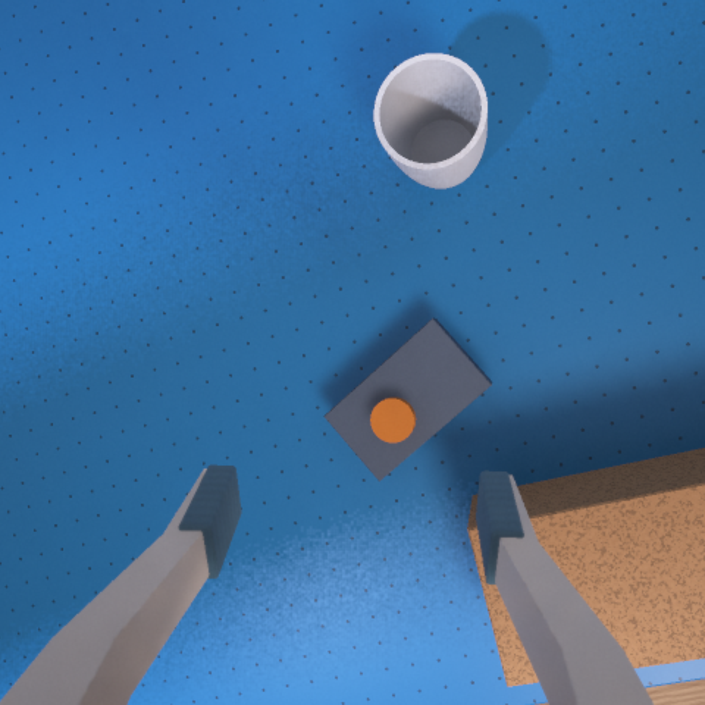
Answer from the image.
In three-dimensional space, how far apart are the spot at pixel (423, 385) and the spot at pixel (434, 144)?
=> 11.7cm
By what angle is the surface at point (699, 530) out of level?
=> 0 deg
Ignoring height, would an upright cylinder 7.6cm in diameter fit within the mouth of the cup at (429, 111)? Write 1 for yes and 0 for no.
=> 0
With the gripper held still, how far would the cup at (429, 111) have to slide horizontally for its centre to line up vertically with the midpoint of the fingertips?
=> 13.1cm
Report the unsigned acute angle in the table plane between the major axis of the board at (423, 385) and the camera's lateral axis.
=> 42 deg
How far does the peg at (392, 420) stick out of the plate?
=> 0.6cm
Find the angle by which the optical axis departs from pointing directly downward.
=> 14 deg
